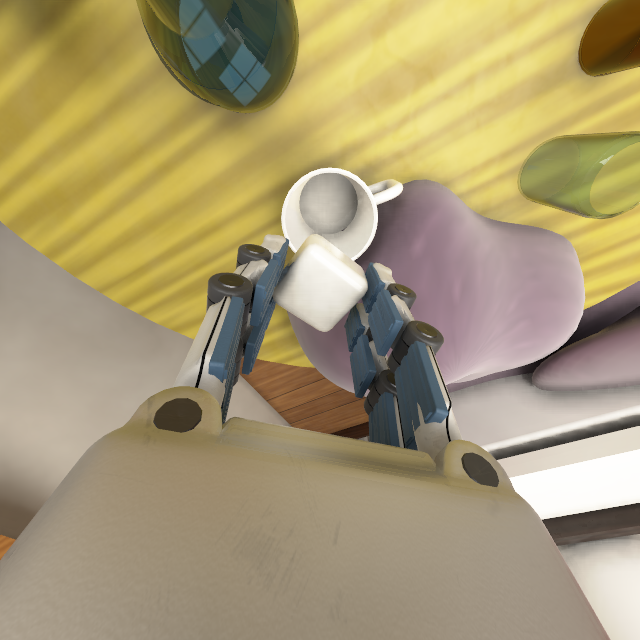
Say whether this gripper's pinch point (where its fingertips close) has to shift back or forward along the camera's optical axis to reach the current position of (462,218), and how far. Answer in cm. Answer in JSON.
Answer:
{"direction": "forward", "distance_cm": 12.8}

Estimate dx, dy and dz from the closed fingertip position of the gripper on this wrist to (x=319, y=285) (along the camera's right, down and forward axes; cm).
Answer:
(0.0, -0.8, -1.4)

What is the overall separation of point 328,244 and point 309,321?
42 mm

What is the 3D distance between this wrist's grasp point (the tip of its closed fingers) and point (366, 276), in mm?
33

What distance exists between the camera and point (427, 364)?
0.282 ft

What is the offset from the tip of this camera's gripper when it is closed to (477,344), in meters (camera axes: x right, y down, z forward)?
(0.149, 0.033, 0.103)

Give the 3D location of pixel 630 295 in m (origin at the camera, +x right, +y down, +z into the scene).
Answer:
(0.492, -0.039, 0.424)

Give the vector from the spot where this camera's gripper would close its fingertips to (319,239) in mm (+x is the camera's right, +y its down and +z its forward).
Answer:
(0, -31, -12)

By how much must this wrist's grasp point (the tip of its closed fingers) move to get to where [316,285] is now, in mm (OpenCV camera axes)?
(-1, -8, -14)

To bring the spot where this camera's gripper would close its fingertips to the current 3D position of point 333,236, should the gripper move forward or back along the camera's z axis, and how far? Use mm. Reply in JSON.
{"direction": "forward", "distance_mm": 188}

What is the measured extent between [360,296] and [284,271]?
4.3 centimetres

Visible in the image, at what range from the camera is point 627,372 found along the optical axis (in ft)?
1.338

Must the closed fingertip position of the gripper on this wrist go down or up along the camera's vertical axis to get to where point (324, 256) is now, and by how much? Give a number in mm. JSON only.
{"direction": "up", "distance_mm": 21}

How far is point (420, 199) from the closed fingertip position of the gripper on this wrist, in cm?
20.5

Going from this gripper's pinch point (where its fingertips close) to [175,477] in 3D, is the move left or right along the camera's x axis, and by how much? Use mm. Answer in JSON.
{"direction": "left", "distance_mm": 20}

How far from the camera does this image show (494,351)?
0.880 feet

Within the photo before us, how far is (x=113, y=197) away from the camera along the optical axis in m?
0.330

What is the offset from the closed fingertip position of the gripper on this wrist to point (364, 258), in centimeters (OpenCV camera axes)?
(4.9, -5.6, 14.0)

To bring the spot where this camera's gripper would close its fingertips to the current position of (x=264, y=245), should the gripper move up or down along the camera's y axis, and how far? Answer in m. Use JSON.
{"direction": "up", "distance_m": 0.027}

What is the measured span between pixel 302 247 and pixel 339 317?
1.64 inches
